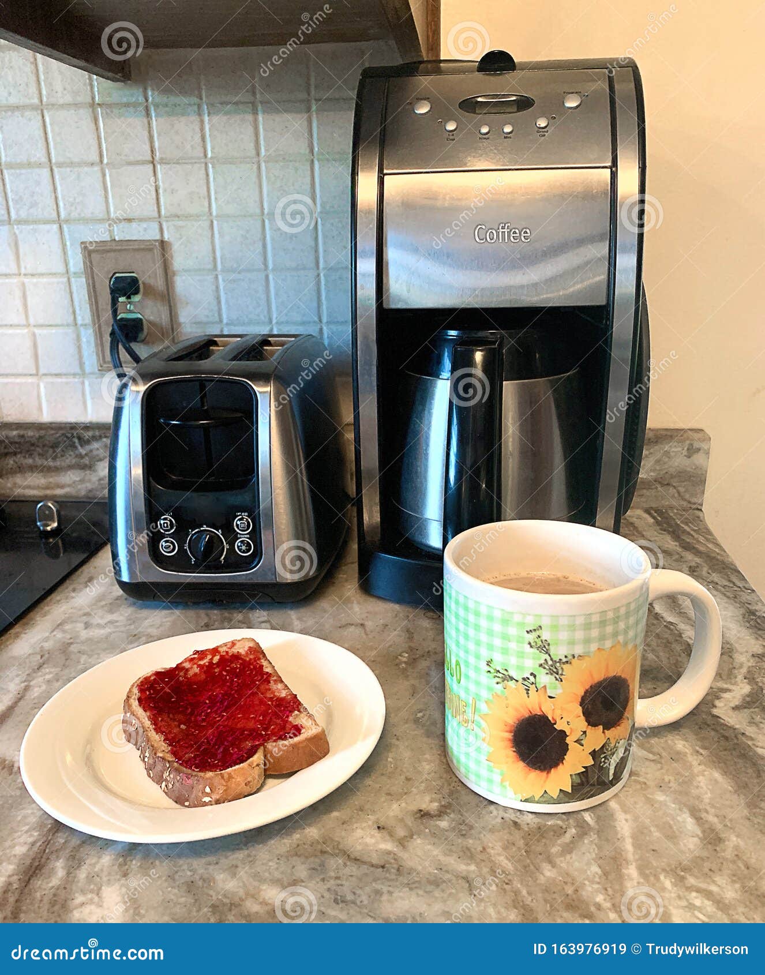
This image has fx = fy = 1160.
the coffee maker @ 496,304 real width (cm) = 17
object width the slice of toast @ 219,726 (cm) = 10
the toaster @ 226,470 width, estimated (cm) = 18
